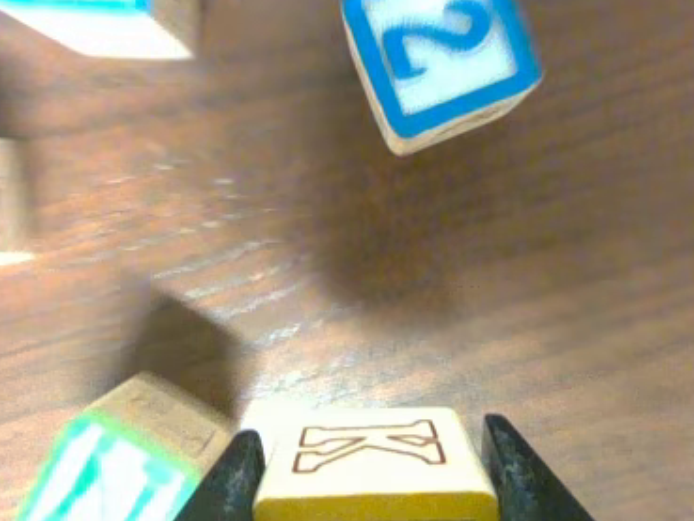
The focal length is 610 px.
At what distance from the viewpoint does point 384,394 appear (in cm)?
15.1

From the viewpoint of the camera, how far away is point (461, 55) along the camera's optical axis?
115mm

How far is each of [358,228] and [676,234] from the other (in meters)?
0.077

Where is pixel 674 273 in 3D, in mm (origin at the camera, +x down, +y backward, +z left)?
(3, -146, -79)

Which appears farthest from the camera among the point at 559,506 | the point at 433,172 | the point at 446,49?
the point at 433,172

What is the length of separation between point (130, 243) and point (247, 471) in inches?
3.52

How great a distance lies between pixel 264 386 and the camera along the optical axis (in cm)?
15.3

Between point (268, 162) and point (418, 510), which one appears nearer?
point (418, 510)

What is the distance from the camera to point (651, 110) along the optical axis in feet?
0.472

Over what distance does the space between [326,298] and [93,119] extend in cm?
7.3

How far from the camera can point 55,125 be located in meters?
0.151

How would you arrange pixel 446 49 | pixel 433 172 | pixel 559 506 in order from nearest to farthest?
1. pixel 559 506
2. pixel 446 49
3. pixel 433 172

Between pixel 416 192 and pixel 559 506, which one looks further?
pixel 416 192

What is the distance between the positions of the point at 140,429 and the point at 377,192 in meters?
0.075

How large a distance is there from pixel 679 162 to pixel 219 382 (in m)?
0.124

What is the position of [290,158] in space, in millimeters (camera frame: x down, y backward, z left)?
(-25, -149, 14)

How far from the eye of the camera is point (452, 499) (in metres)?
0.072

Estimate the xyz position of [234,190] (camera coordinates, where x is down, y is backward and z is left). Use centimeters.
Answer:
(-1.7, -15.0, 2.8)

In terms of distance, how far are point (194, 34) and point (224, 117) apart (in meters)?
0.021

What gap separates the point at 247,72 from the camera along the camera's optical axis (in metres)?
0.148

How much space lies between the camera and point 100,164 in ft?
0.497

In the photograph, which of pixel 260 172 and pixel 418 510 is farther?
pixel 260 172

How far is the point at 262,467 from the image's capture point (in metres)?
0.084
